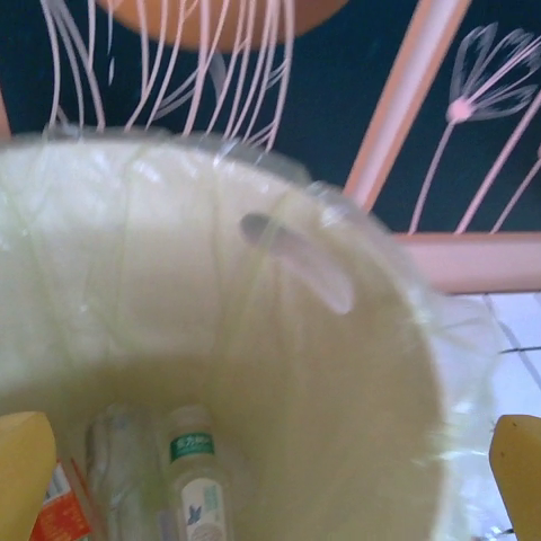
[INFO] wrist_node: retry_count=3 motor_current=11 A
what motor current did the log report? 11 A
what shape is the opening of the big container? It's round.
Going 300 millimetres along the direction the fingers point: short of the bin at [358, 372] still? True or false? False.
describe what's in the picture A view down into a pale round bin with a clear plastic liner, holding a green-labelled bottle, another clear item and a red-and-white packet, next to a dark panel with pink line drawings and a white tiled floor.
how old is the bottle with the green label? can't tell from a photo
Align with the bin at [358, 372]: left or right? right
